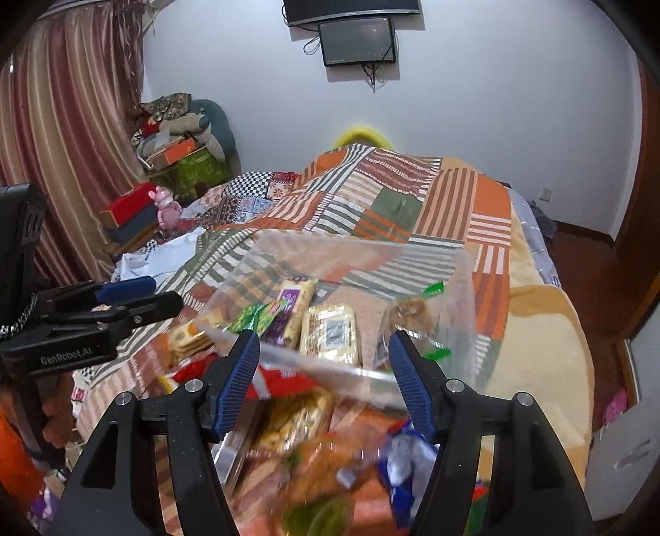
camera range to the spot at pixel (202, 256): 409 millimeters
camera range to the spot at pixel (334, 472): 128 millimeters
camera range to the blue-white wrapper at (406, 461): 122 millimeters
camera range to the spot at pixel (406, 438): 146 millimeters
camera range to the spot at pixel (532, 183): 1134 millimeters
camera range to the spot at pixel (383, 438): 150 millimeters
